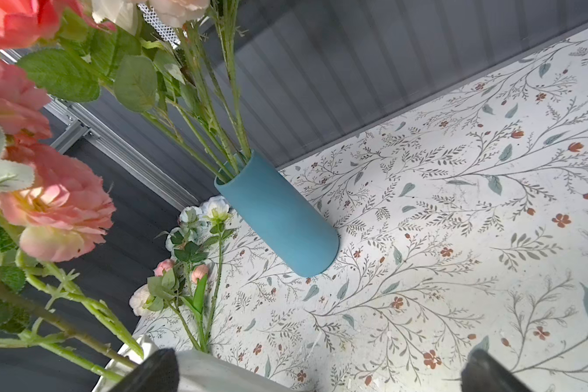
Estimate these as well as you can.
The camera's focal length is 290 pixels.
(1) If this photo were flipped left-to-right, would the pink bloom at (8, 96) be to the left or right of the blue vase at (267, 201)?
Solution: right
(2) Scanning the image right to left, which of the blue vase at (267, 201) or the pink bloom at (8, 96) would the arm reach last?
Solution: the pink bloom
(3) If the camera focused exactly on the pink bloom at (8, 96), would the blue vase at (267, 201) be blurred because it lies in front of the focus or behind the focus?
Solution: behind the focus
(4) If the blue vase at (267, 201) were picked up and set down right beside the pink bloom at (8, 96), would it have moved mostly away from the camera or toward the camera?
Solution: toward the camera
